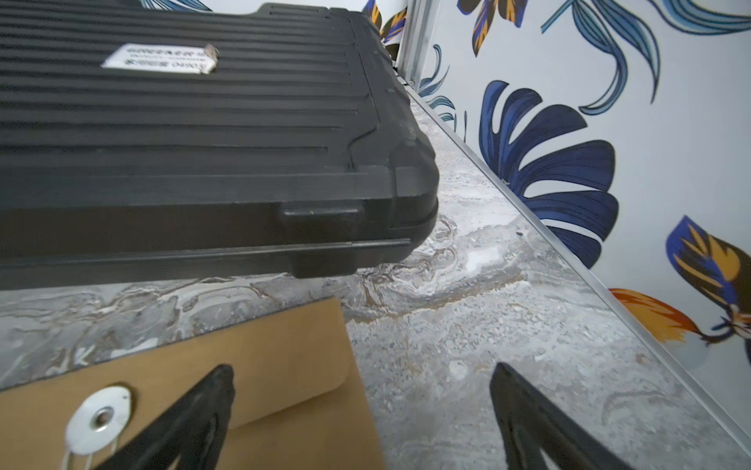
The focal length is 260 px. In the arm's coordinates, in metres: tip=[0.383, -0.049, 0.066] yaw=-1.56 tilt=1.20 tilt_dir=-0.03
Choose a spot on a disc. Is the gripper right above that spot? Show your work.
Disc: at (100, 419)
Where the gripper would land: (354, 411)
Gap right in the image ≈ -0.121 m
Gap up in the image ≈ -0.006 m
Image right, in the arm's axes = (cos(yaw), sin(yaw)) = (cos(-1.56), sin(-1.56)) = (0.011, -1.000)
Image up, in the arm's axes = (-sin(yaw), cos(yaw)) = (1.000, 0.011)
Move = gap right · image right + gap up · image up = -0.121 · (0.011, -1.000) + (-0.006) · (1.000, 0.011) = (-0.007, 0.121) m
Goal = tip + move = (0.383, -0.049) + (-0.007, 0.121) = (0.376, 0.072) m
Distance to move = √((-0.007)² + 0.121²) = 0.121 m
Lined up (within 0.02 m)? 0.121 ≥ 0.02, so no
